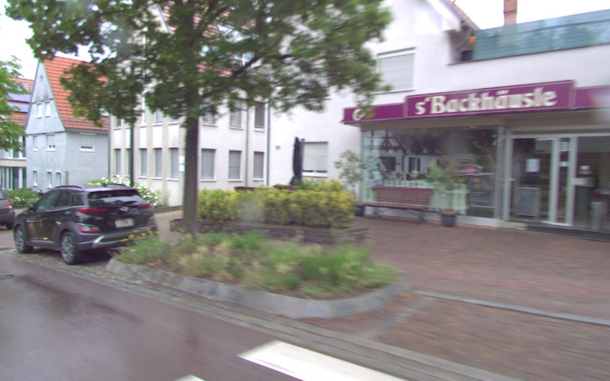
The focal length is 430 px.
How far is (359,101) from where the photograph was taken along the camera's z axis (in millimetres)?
7629

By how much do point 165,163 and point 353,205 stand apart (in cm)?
1452

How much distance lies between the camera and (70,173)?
29.3m

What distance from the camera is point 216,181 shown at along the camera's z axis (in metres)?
22.1

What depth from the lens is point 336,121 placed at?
14783mm

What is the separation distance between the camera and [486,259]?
7639 mm

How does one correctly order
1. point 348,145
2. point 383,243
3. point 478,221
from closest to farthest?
point 383,243, point 478,221, point 348,145

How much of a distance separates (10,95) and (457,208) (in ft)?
68.1

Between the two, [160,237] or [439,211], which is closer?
[160,237]

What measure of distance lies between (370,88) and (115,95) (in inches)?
175

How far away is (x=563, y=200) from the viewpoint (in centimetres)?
1291

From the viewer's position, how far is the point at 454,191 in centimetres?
1168

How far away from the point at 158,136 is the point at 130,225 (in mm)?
14388

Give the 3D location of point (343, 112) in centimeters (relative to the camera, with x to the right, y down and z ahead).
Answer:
(117, -231, 1314)

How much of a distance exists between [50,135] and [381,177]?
89.8 ft

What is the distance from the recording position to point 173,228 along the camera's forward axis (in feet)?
44.0

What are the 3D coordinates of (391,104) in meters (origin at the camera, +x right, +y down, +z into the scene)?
(2.42, -2.36, 12.18)

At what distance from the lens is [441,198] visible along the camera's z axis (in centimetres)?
1206

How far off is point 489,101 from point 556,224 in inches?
130

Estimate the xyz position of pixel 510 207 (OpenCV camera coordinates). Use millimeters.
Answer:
(5308, 415, 11365)

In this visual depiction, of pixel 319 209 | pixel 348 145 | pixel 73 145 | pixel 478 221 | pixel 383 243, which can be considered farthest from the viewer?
pixel 73 145

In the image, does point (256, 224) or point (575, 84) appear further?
point (256, 224)

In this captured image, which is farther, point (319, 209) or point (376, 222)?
point (376, 222)
